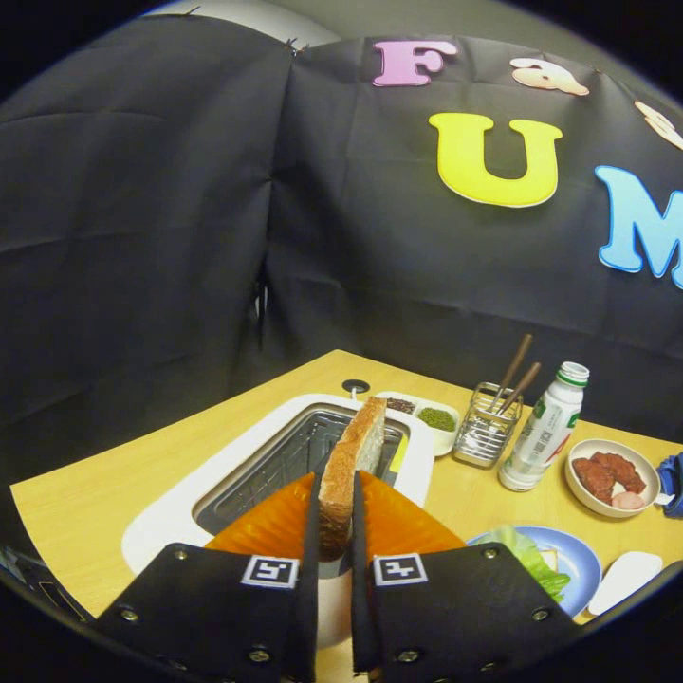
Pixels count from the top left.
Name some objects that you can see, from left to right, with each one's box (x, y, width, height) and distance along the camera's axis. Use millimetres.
white bowl: [375, 391, 86, 67], 425 mm
yellow letter: [429, 113, 134, 95], 571 mm
metal wire basket: [453, 382, 70, 87], 386 mm
white bottle: [498, 361, 91, 130], 284 mm

